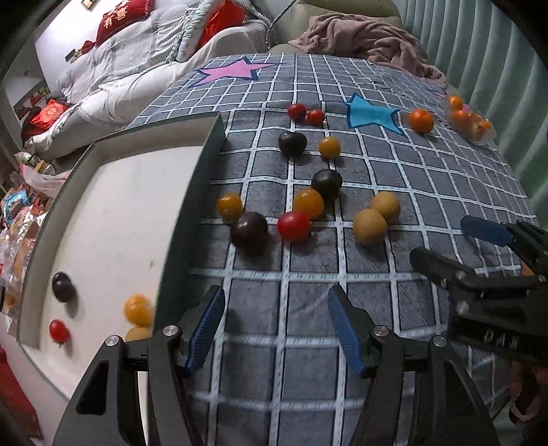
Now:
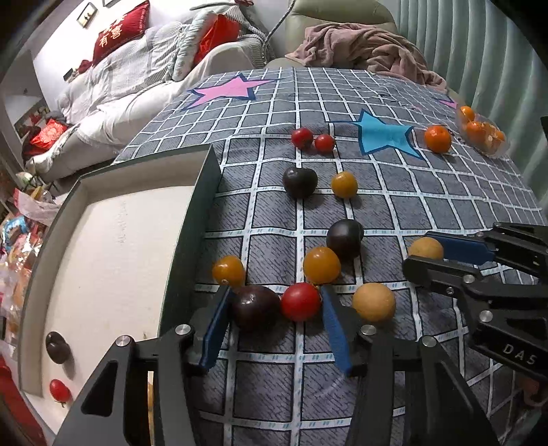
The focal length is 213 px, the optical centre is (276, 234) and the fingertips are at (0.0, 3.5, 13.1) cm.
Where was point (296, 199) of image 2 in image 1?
[288, 157]
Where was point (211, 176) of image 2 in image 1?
[218, 136]
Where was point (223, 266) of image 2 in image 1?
[225, 199]
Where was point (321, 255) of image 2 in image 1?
[308, 194]
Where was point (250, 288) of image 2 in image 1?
[248, 212]
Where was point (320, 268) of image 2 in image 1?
[307, 204]
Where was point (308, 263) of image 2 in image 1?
[297, 200]
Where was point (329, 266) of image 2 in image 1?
[314, 203]
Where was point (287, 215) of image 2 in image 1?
[280, 168]
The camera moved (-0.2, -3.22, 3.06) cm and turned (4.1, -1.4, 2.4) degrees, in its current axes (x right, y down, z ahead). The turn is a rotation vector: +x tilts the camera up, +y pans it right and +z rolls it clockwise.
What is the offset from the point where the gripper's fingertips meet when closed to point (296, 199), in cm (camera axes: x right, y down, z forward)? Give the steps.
Same point in image 1: (288, 157)
Lens distortion: too large to triangulate
Depth by eye ~ 16.7 cm
Right of the camera = (x - centre x) * depth / focal length = (296 - 276) * 16.7 / 213 = 1.6 cm
Down from the camera = (y - centre y) * depth / focal length = (199 - 234) * 16.7 / 213 = -2.7 cm
From the fingertips = (right, down, depth) - fingertips = (1.6, -2.7, 16.7) - (0.0, 3.5, 13.1) = (1.6, -6.2, 3.6) cm
Would the fingertips close on that exact spot? no
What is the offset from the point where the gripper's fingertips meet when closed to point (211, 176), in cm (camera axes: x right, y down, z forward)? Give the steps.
Same point in image 1: (218, 136)
Lens distortion: too large to triangulate
Depth by eye ~ 16.6 cm
Right of the camera ~ -5.4 cm
Down from the camera ~ -4.9 cm
From the fingertips = (right, down, depth) - fingertips = (-5.4, -4.9, 16.6) - (0.0, 3.5, 13.1) = (-5.4, -8.4, 3.5) cm
Would the fingertips close on that exact spot? no
